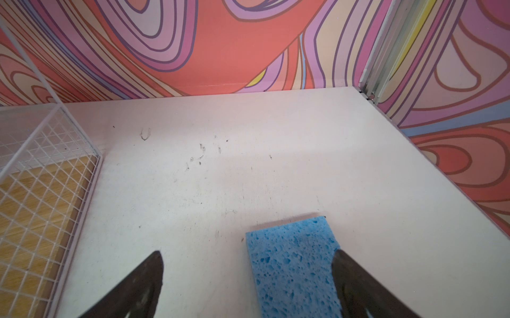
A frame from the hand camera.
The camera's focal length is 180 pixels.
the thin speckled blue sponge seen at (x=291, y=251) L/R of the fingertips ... Right
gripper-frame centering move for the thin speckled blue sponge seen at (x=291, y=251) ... Right by 40 millimeters; down by 44 millimeters
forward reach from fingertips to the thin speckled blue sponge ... 38 millimeters
